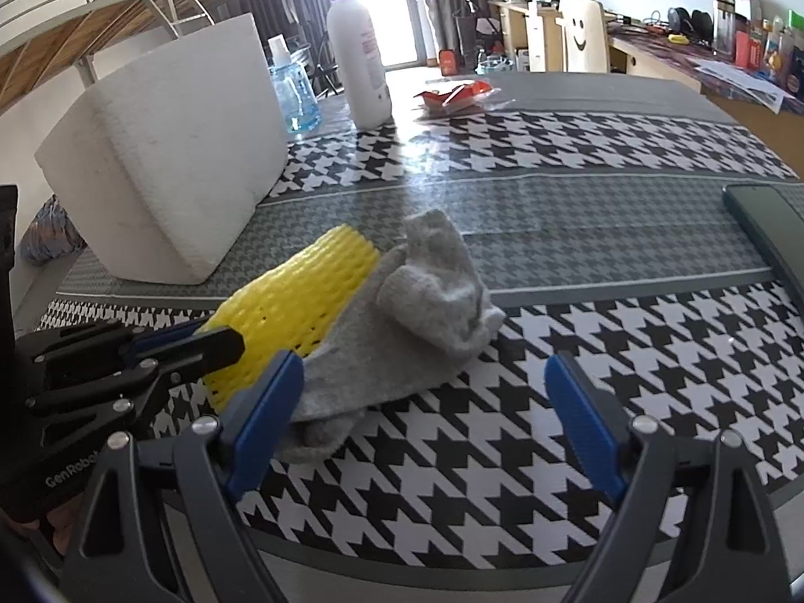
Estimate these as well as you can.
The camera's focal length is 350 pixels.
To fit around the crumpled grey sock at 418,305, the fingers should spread 0.047 meters.
